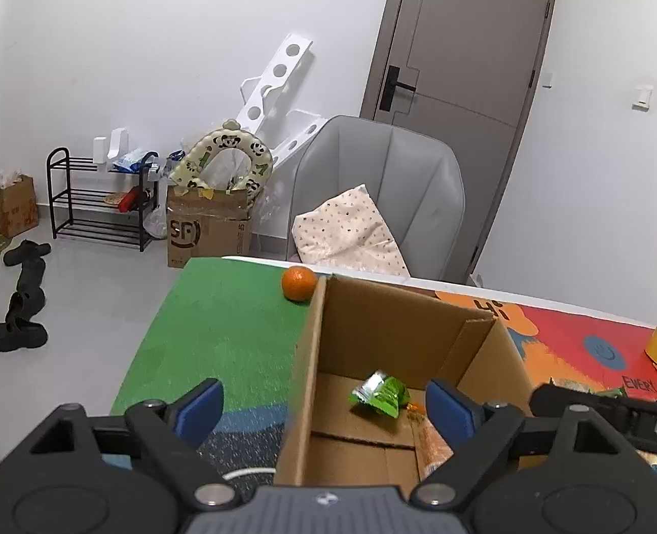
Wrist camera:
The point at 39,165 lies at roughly 171 cm from the camera.
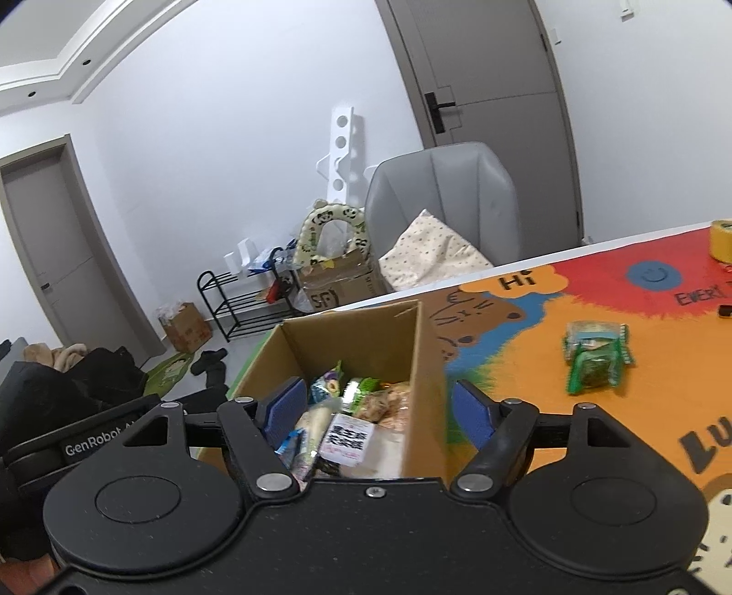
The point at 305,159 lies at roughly 180 cm from the camera.
